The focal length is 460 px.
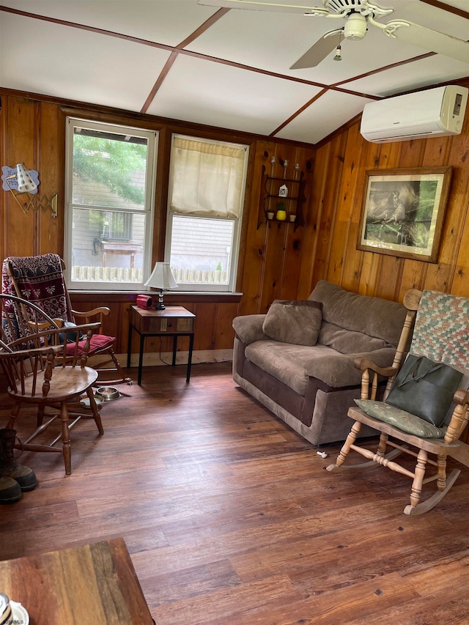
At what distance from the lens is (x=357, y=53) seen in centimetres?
298

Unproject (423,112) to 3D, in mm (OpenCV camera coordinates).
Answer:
(1280, -1357, 3135)

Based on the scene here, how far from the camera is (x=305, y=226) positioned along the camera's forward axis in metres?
4.90

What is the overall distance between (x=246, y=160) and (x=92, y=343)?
2.32m

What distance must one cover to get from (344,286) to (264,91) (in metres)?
1.85

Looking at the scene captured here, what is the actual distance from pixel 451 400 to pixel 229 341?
2.53 metres

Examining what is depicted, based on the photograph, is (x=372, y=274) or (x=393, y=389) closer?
(x=393, y=389)

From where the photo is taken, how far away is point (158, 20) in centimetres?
270

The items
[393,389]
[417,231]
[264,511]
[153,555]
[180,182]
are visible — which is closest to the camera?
[153,555]

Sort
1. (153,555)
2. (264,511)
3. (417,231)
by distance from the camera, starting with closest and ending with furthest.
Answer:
(153,555)
(264,511)
(417,231)

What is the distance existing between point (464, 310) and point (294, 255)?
2305 mm

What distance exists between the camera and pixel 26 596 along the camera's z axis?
1282 millimetres

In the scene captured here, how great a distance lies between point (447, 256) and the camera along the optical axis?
3.36 metres

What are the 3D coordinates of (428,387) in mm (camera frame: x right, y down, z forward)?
(1161, 452, 2770)

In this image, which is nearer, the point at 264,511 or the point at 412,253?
the point at 264,511

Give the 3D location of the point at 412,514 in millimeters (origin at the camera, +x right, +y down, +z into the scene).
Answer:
(963, 1096, 2506)

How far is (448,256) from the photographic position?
3350 millimetres

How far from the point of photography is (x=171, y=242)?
441cm

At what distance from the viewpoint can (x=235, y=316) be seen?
189 inches

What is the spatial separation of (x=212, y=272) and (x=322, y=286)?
1.11 metres

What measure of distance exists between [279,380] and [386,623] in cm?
181

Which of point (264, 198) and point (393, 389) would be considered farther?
point (264, 198)

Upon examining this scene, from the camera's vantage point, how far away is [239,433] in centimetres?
327
